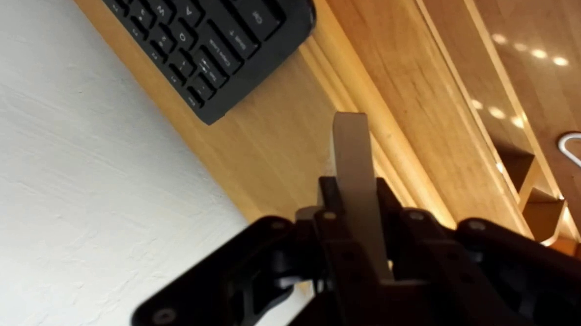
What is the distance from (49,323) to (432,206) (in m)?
0.34

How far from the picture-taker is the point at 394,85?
0.23 meters

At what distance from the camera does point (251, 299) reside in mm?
105

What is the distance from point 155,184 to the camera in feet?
1.27

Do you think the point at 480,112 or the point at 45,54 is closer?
the point at 45,54

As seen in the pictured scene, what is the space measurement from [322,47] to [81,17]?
0.968ft

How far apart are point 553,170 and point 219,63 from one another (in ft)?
2.03

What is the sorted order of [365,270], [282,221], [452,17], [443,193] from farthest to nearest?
[452,17] → [443,193] → [282,221] → [365,270]

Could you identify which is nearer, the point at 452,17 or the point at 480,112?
the point at 452,17

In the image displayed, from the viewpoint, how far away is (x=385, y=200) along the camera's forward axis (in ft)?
0.47

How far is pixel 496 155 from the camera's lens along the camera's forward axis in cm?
23.9

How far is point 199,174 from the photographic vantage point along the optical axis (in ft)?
1.37

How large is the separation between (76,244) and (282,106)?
0.824 ft

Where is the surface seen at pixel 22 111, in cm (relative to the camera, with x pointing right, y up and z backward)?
(-24.5, 4.7, -32.7)

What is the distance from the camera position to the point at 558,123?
0.55 meters

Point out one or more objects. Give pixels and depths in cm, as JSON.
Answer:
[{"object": "keyboard", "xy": [203, 43], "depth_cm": 21.3}, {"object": "white book", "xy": [353, 139], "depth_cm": 16.8}, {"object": "cabinet", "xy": [272, 133], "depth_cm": 26.5}]

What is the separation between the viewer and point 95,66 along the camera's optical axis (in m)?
0.36

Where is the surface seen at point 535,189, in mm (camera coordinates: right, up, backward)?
(306, -34, -456)
